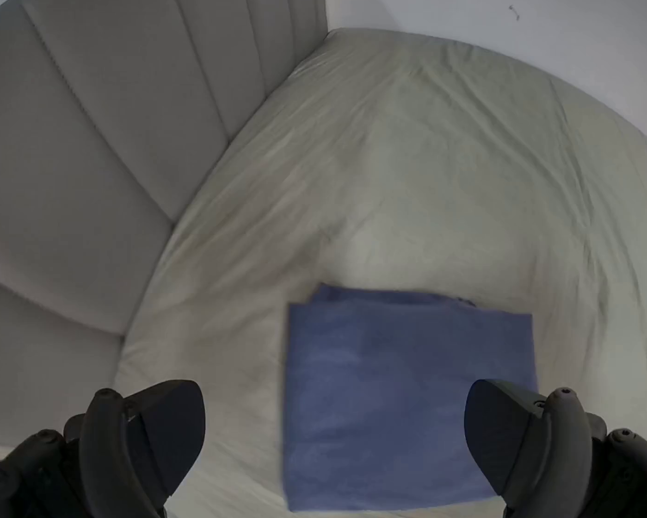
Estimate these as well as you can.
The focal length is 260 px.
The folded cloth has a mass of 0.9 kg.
- Can you tell how far the point located at (405, 403) is from the camera? Report lengths in cm. A rough figure will do. Just the number.
= 20
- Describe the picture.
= Two black gripper jaws reach over a folded blue cloth lying on a pale bed sheet beside a grey padded panel.
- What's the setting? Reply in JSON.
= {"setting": "bed", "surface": "wrinkled pale sheet"}
- Camera-to-bed located at (443, 178) range? Report lengths in cm. A rough figure will do. Just the number.
= 29
- Estimate, in the real 3D scene, the distance from the bed located at (443, 178) to the point located at (405, 403). Report lengths in cm. A rough figure will do. Just the number.
= 25
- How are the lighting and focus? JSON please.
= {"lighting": "dim, soft", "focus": "slightly soft"}
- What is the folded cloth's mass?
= 0.9 kg
